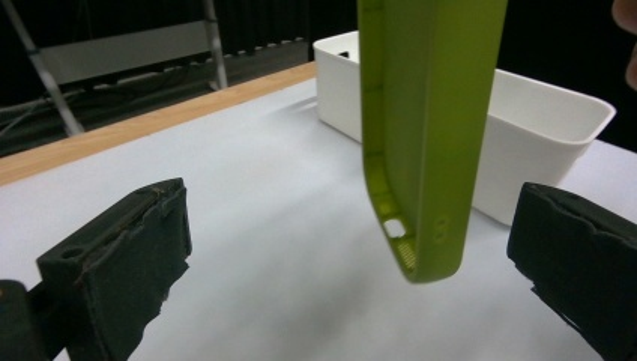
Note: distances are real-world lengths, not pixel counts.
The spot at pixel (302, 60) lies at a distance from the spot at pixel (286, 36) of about 0.296m.
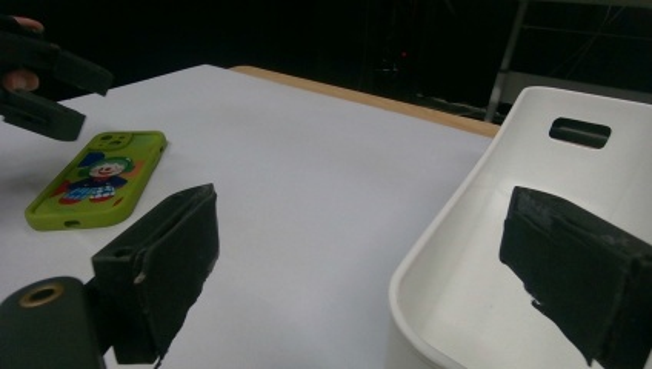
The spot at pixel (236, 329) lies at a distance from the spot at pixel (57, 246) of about 0.161m.
